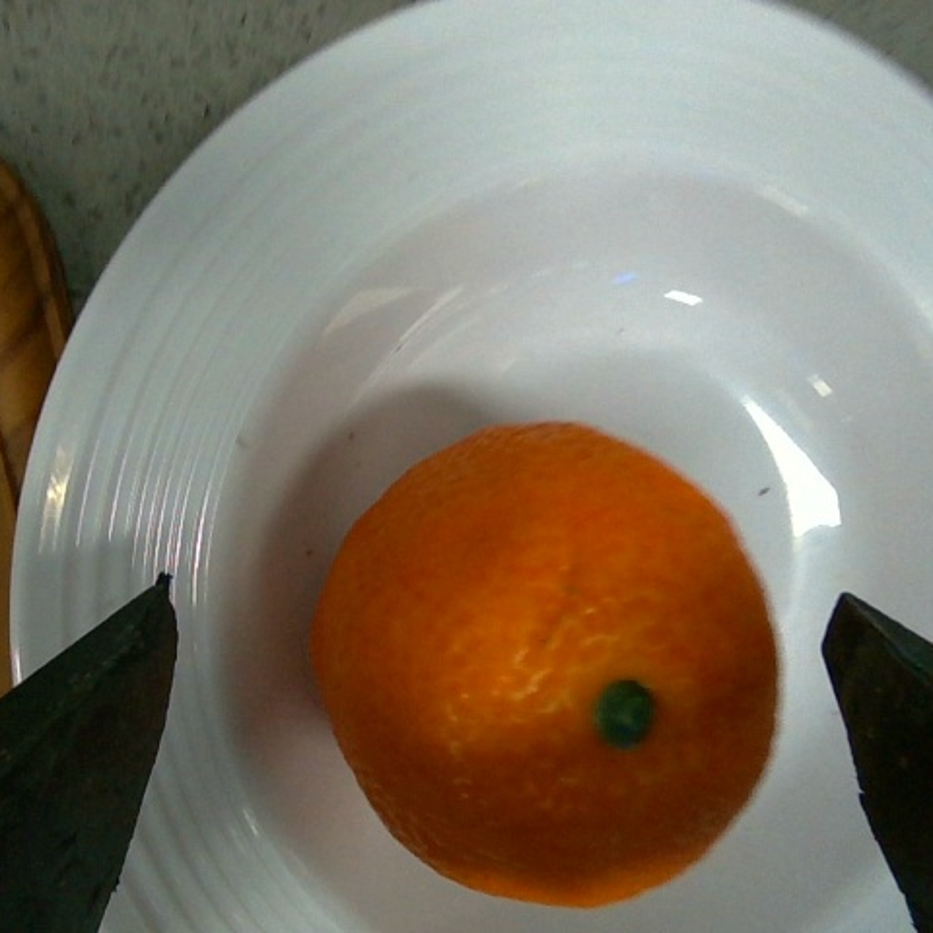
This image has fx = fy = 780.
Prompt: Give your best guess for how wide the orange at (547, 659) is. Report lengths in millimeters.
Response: 61 millimeters

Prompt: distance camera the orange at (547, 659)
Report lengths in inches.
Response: 3.6 inches

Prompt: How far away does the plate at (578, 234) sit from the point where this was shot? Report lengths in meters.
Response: 0.149 meters

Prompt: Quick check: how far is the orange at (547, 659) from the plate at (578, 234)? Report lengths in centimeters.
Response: 9.0 centimeters

